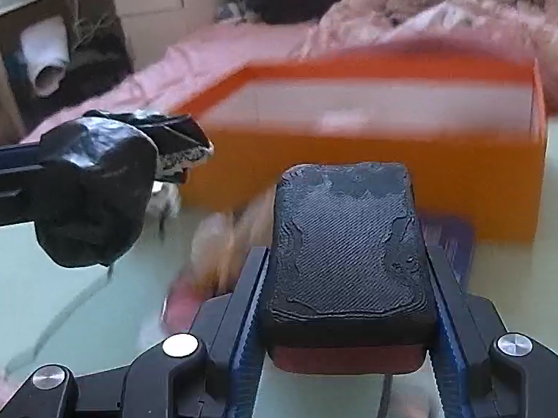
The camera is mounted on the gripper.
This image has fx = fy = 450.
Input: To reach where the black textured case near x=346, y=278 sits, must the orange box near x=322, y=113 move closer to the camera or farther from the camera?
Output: closer
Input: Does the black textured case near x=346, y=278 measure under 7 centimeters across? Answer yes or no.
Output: Yes
